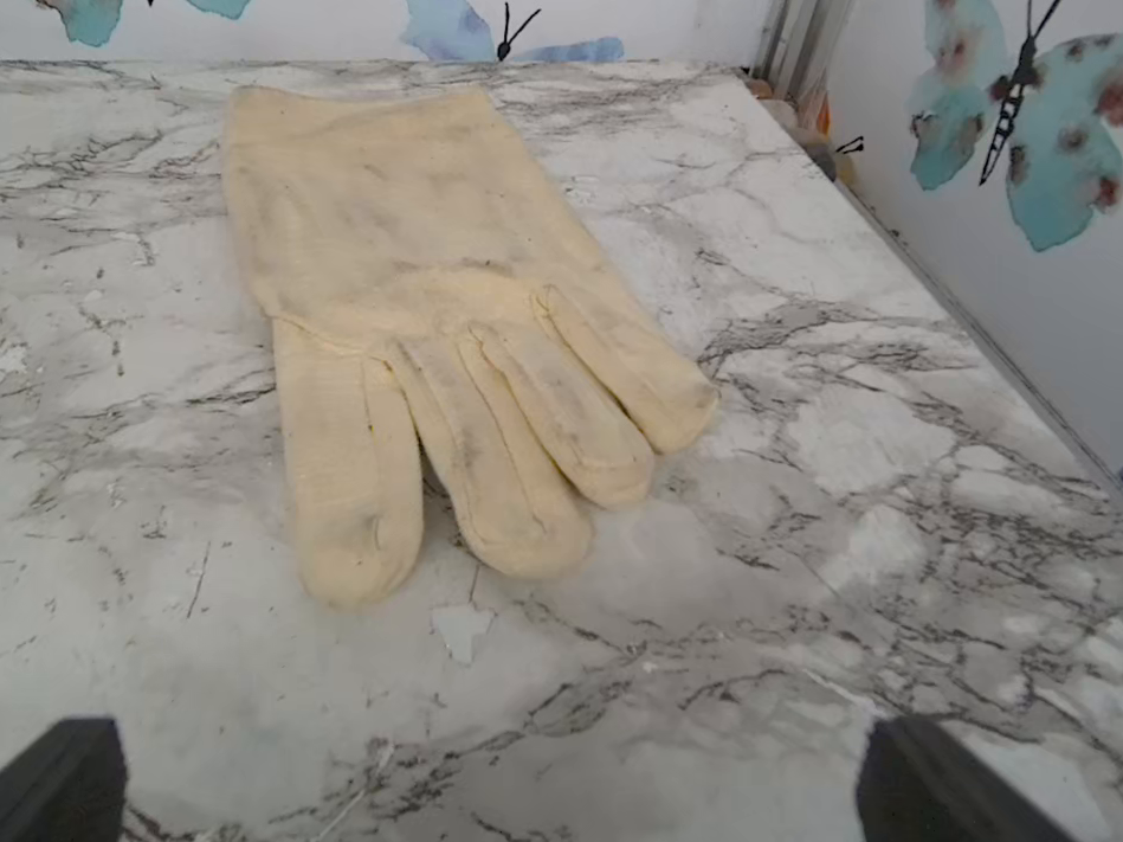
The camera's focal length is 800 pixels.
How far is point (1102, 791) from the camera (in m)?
0.183
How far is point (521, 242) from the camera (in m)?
0.302
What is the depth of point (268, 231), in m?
0.291
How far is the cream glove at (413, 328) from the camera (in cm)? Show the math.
True size ≈ 12.3 cm
Edge pixels: (274, 356), (625, 288)
Apparent size = √((625 − 274)² + (356 − 288)²) = 358 px
Depth = focal length × true size / apparent size = 800 × 12.3 / 358 = 27.5 cm
